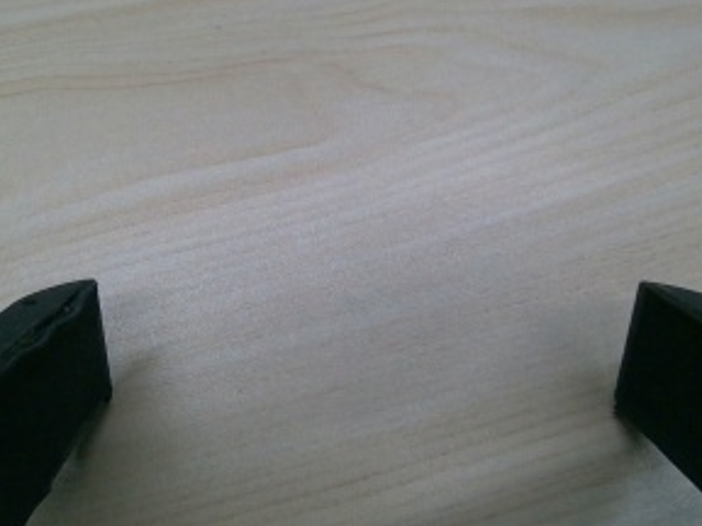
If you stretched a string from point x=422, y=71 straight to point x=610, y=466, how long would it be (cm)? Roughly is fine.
10 cm

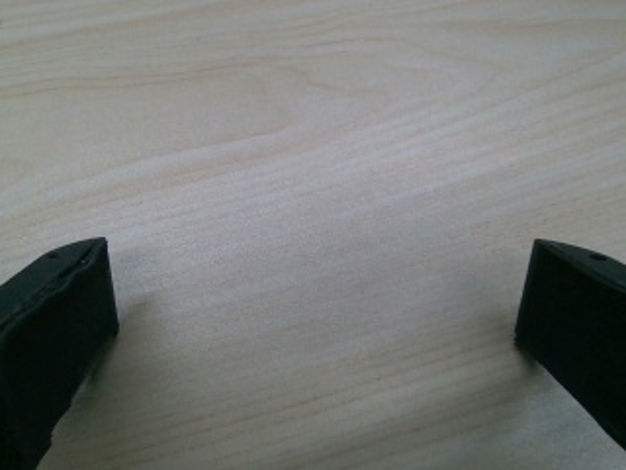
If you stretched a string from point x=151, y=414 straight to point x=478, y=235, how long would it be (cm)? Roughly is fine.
9 cm

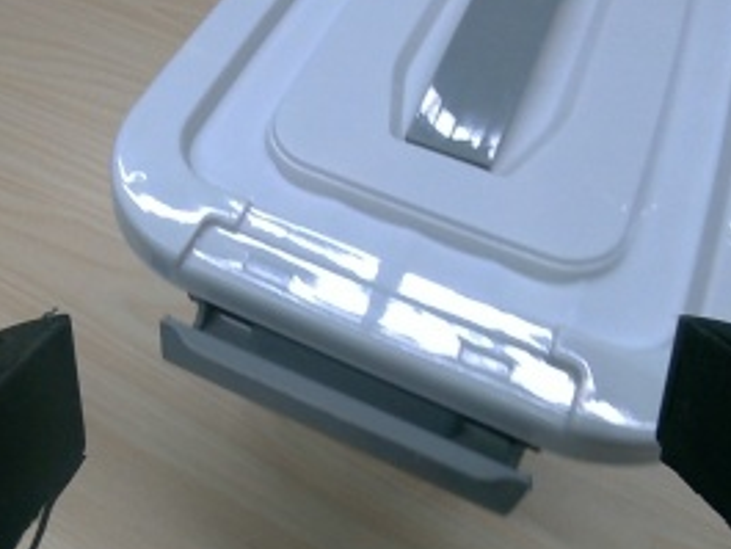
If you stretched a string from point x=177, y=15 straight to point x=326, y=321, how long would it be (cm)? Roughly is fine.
32 cm

